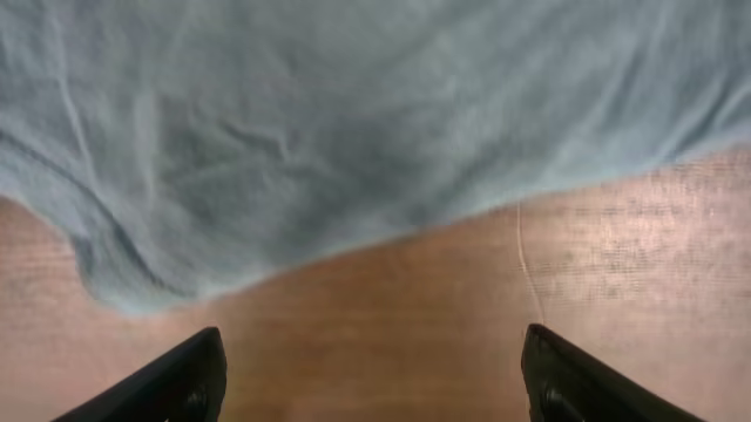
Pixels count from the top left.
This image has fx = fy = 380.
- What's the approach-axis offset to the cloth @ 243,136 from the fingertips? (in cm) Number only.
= 3.5
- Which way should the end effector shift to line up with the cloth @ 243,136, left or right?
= left
